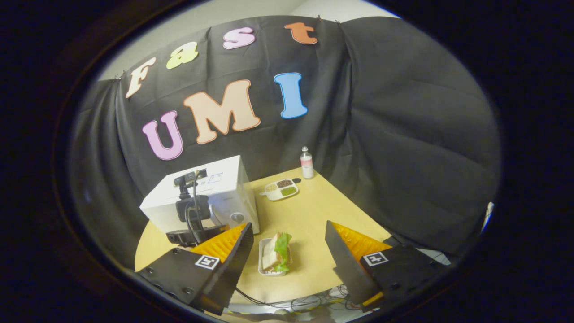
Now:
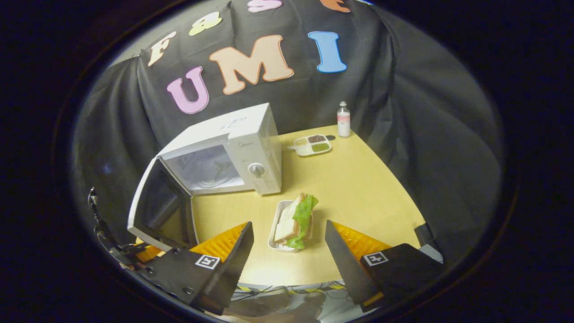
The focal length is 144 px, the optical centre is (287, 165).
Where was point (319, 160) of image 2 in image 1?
[288, 203]
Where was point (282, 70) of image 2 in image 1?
[250, 119]
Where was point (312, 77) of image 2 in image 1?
[276, 124]
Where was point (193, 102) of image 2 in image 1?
[168, 148]
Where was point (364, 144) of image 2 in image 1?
[327, 182]
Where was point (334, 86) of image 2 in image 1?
[297, 130]
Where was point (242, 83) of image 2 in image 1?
[214, 133]
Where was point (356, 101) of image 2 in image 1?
[317, 142]
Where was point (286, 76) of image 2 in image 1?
[254, 126]
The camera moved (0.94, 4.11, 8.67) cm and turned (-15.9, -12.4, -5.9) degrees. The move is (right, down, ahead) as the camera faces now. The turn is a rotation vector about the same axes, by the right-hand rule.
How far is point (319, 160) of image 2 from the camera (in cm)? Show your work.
In image 1: (288, 203)
Lens distortion: too large to triangulate
Depth by eye ≈ 55.7 cm
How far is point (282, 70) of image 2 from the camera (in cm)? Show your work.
In image 1: (250, 119)
Lens distortion: too large to triangulate
Depth by eye ≈ 55.2 cm
